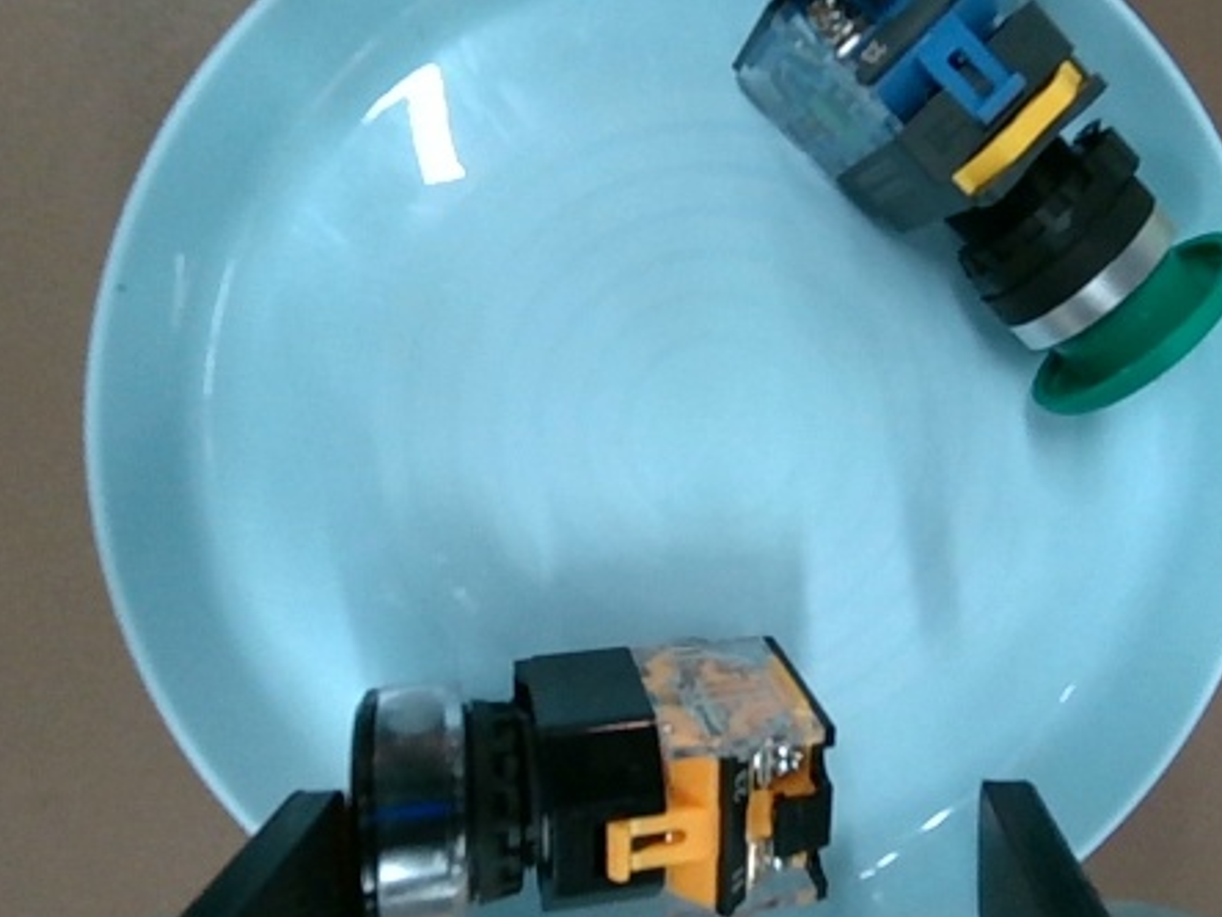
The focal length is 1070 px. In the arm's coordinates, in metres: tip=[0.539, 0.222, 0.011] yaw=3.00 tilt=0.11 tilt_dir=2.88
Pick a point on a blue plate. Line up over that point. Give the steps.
Blue plate: pixel (262, 560)
Spot straight below the gripper: (670, 809)
Offset right in the image ~ -0.065 m
Offset up in the image ~ 0.037 m
Image right, in the arm's axes = (cos(yaw), sin(yaw)) = (cos(3.00), sin(3.00)) = (-0.990, 0.141)
Image up, in the arm's axes = (-sin(yaw), cos(yaw)) = (-0.141, -0.990)
Move = offset right * image right + offset up * image up = -0.065 * (-0.990, 0.141) + 0.037 * (-0.141, -0.990) = (0.059, -0.046) m
Goal = tip + move = (0.539, 0.222) + (0.059, -0.046) = (0.598, 0.176) m
Distance to move = sqrt(0.059**2 + (-0.046)**2) = 0.075 m
Already lined up (within 0.02 m)? 0.075 >= 0.02, so no
